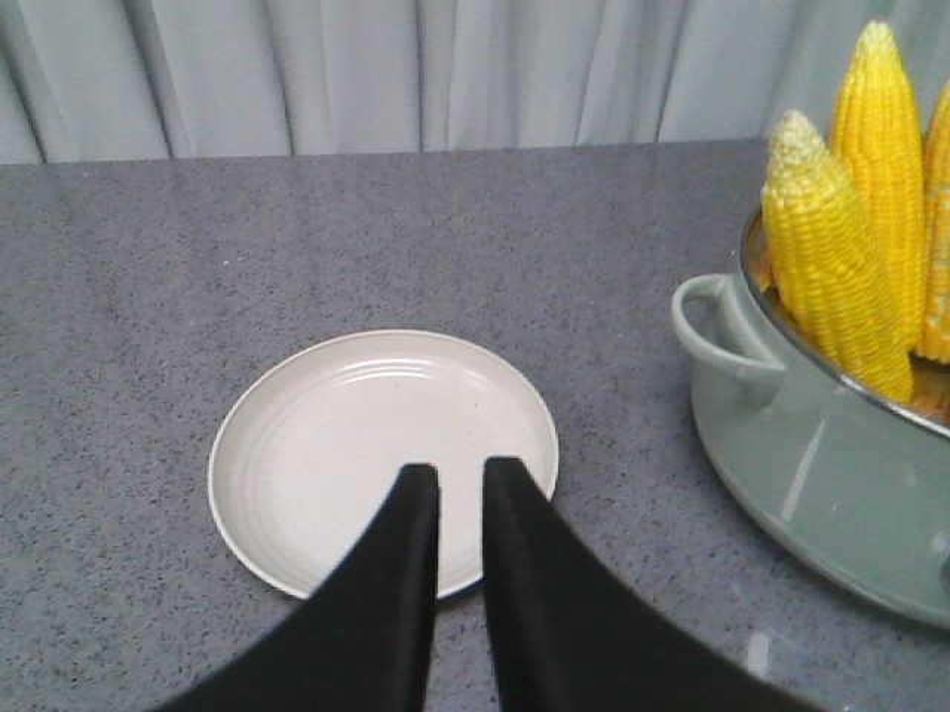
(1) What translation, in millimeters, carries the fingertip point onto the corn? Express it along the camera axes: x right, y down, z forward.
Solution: 159, -65, 203
